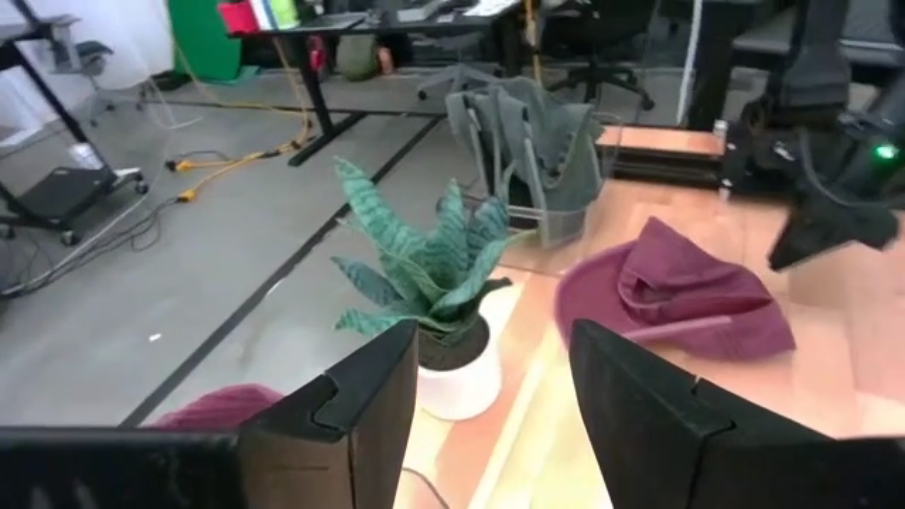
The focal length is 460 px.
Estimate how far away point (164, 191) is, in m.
2.836
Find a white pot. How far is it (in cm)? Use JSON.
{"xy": [457, 390], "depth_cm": 41.9}
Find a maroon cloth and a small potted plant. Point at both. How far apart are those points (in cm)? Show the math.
Maroon cloth: at (665, 294), depth ≈ 50.5 cm
Small potted plant: at (431, 287), depth ≈ 35.6 cm
Difference across the image ≈ 25.1 cm
Depth difference = 50.5 - 35.6 = 14.9 cm
Distance = sqrt(difference across the image^2 + depth difference^2) = sqrt(25.1^2 + 14.9^2) = 29.2 cm
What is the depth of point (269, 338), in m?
1.775
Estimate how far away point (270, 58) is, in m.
4.271
